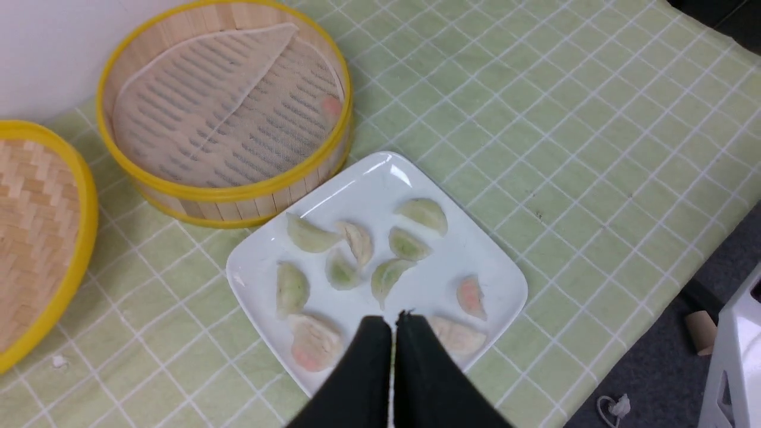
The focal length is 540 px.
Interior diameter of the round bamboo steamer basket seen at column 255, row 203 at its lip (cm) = 23.6
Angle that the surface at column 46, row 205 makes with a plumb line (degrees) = 60
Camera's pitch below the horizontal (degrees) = 63
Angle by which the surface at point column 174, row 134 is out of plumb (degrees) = 89
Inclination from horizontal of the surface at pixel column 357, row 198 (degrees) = 5
